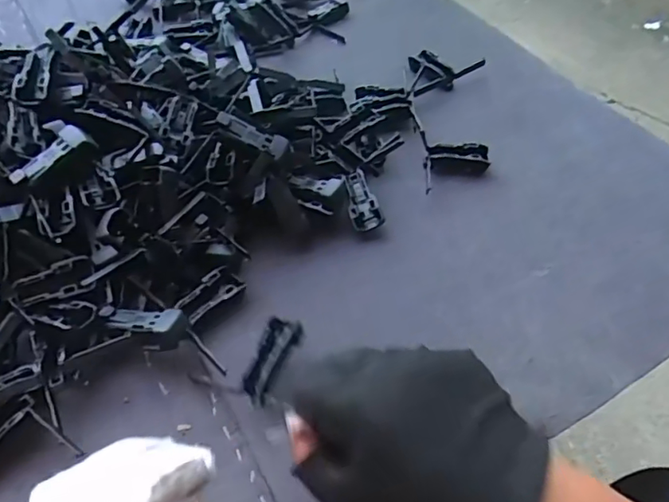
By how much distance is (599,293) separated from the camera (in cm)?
36.1

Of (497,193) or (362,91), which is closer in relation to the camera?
(497,193)

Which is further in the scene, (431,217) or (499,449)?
(431,217)

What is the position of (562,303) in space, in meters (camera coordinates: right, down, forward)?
(0.144, 0.033, 0.356)

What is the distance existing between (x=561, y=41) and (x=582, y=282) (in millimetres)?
1324

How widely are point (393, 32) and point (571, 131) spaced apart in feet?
0.666

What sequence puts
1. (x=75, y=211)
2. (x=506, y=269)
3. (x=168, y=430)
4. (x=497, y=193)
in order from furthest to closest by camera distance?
(x=497, y=193)
(x=506, y=269)
(x=75, y=211)
(x=168, y=430)

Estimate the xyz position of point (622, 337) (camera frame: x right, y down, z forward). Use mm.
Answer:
(174, 52, 342)

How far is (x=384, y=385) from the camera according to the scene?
8.85 inches

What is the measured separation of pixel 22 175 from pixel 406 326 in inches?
9.43

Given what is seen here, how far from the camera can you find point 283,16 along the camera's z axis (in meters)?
0.531

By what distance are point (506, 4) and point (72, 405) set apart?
5.153ft

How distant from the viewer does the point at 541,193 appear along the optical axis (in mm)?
418

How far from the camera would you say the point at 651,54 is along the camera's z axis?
146.8 centimetres

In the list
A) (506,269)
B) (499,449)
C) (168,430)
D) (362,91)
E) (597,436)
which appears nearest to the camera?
(499,449)

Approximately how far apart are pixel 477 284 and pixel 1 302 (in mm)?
282

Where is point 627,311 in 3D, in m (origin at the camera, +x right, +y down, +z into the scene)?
(0.183, 0.038, 0.354)

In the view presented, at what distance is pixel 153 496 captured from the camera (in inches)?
7.53

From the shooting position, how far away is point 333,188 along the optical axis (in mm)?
380

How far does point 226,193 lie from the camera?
14.23 inches

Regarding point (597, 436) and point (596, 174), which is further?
point (597, 436)

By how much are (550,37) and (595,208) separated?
4.140 feet

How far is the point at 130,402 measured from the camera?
31.1 cm
